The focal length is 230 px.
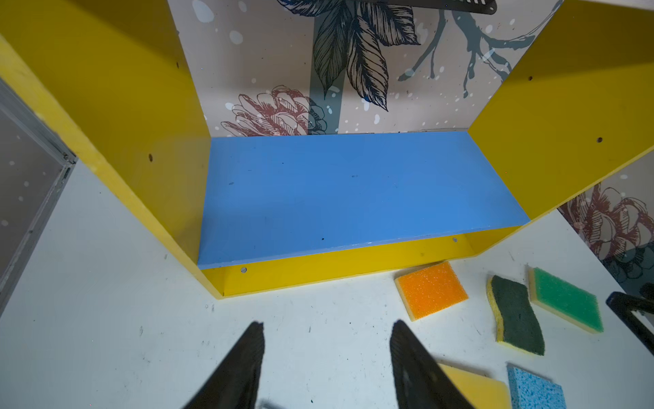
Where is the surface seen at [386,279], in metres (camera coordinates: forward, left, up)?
(0.432, -0.115, -0.140)

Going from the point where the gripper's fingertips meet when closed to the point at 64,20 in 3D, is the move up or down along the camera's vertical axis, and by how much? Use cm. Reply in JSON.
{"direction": "up", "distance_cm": 13.1}

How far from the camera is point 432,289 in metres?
0.414

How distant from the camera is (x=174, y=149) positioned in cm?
22.6

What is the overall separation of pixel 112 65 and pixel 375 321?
0.427 m

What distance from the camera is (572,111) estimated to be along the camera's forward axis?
12.08 inches

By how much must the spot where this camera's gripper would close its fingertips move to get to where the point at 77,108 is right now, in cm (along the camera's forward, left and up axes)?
(1.8, 12.3, 9.2)

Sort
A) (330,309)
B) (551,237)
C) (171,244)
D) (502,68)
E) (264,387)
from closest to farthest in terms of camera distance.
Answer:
(171,244), (264,387), (330,309), (551,237), (502,68)

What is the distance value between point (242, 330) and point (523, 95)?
1.851ft

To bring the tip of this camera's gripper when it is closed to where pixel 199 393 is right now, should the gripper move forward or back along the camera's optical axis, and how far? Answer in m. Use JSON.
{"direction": "back", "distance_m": 0.034}

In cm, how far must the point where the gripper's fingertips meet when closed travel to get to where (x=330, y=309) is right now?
32.1

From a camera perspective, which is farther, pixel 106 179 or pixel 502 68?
pixel 502 68

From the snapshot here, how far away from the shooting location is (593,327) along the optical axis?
0.422 metres

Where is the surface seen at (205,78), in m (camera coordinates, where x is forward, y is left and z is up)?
(0.486, 0.253, 0.241)

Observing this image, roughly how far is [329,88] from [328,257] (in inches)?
15.09

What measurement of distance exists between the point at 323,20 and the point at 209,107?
0.308 meters

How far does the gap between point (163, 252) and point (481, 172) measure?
0.579 m

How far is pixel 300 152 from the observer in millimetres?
379

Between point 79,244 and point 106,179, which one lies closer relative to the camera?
point 106,179

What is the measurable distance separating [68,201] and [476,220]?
721 mm

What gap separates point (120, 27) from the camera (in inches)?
6.03

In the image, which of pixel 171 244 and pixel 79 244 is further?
pixel 79 244

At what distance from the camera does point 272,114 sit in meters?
0.584

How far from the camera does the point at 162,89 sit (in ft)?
0.683

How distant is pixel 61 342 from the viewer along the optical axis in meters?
0.321

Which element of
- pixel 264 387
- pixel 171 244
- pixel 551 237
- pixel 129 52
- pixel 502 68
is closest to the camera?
pixel 129 52

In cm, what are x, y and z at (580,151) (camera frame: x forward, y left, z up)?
(30.2, -33.6, 5.9)
